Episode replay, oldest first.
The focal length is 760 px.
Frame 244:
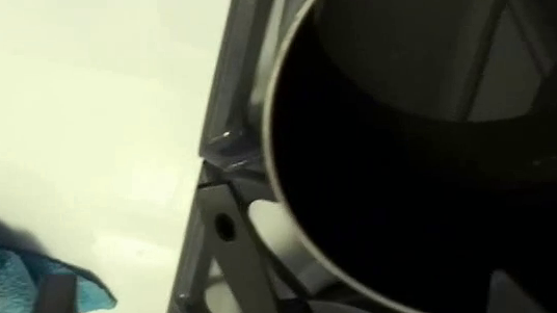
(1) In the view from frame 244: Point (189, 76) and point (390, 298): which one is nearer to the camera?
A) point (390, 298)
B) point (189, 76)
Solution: A) point (390, 298)
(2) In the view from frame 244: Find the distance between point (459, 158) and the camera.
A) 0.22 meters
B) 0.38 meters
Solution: B) 0.38 meters
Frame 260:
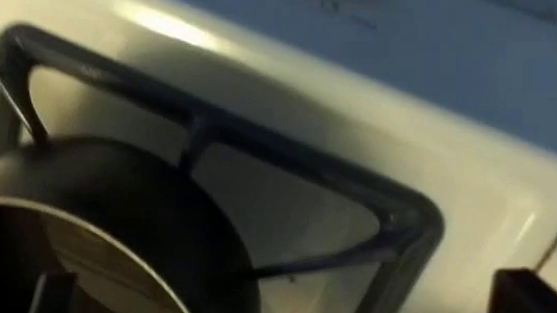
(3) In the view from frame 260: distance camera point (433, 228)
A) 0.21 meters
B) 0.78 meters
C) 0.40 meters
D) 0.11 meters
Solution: C) 0.40 meters
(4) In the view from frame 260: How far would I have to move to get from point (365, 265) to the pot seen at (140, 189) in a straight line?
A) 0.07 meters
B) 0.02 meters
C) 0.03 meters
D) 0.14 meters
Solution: D) 0.14 meters
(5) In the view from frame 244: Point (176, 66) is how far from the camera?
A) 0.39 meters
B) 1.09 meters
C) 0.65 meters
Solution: A) 0.39 meters
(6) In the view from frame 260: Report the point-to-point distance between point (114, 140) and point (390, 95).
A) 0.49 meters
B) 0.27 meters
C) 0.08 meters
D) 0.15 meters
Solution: D) 0.15 meters
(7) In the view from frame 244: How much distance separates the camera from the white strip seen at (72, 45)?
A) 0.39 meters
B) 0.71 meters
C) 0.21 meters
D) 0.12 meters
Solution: A) 0.39 meters
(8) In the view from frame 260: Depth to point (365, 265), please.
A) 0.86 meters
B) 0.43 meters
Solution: B) 0.43 meters
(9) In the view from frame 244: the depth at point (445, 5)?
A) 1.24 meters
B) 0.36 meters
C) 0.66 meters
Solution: B) 0.36 meters
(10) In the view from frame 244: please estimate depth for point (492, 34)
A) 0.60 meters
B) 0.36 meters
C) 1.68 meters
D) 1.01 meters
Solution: B) 0.36 meters
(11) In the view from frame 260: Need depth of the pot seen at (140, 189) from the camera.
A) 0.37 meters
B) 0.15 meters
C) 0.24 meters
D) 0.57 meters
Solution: A) 0.37 meters
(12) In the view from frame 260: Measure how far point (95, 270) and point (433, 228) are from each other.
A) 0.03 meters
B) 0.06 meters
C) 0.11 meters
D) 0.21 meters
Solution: D) 0.21 meters
